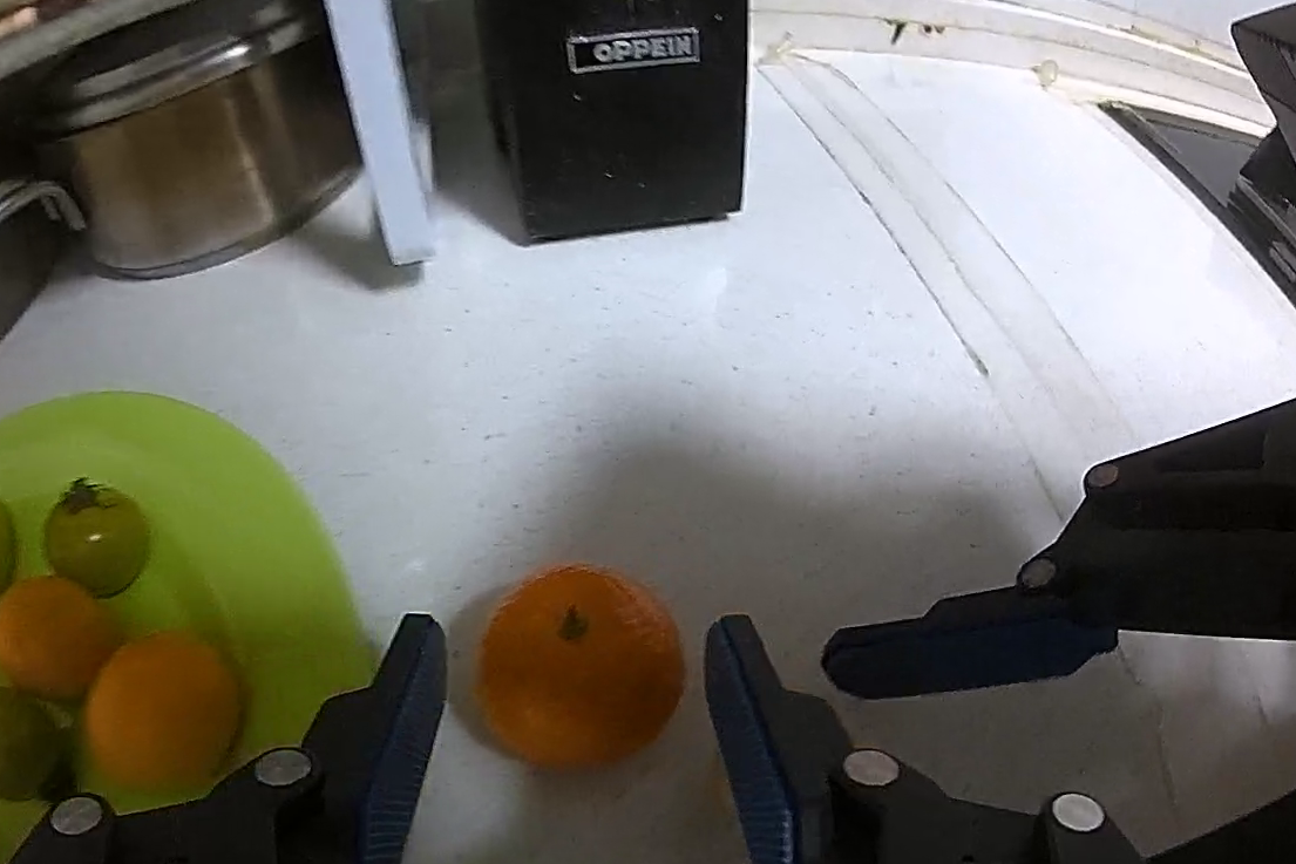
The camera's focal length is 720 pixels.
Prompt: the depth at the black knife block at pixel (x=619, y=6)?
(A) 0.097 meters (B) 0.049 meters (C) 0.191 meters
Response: (C) 0.191 meters

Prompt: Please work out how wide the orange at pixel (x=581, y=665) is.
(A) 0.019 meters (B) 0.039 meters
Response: (B) 0.039 meters

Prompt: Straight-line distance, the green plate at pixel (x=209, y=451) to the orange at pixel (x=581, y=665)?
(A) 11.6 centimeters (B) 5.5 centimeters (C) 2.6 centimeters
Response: (A) 11.6 centimeters

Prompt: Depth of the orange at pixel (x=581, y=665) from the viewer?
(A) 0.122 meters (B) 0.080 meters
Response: (A) 0.122 meters

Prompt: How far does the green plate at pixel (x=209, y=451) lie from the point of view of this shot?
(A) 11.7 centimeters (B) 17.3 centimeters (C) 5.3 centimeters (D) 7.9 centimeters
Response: (B) 17.3 centimeters

